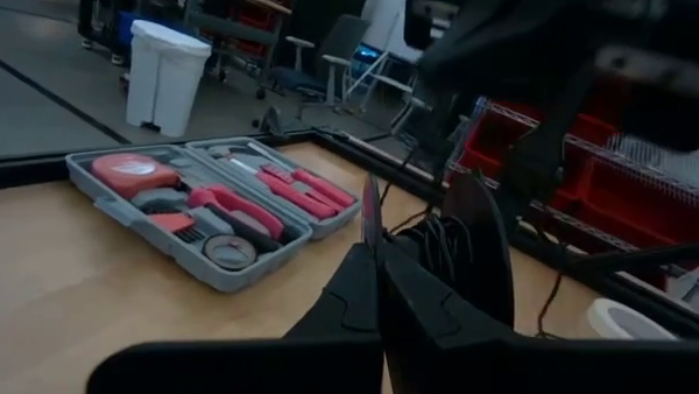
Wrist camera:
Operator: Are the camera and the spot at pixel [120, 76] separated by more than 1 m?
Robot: Yes.
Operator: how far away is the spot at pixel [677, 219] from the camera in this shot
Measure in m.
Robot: 1.741
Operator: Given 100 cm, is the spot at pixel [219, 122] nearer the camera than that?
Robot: No.
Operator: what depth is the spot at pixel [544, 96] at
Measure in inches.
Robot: 7.6
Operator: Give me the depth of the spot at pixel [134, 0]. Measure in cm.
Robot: 324.0
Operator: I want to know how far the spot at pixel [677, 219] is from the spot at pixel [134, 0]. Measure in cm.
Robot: 413.9
